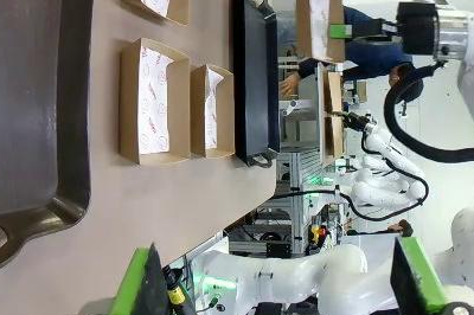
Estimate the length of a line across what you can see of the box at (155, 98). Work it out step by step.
True size ≈ 15.7 cm
Edges: (155, 42), (155, 164)
Apparent size = 164 − 42 = 122 px
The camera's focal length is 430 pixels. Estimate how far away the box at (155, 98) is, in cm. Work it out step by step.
Depth = focal length × true size / apparent size = 430 × 15.7 / 122 = 55.3 cm
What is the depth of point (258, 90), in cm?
98.3
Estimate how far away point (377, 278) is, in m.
0.90
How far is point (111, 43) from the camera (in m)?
0.47
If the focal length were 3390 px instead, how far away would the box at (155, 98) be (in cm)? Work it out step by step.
Depth = focal length × true size / apparent size = 3390 × 15.7 / 122 = 436.3 cm
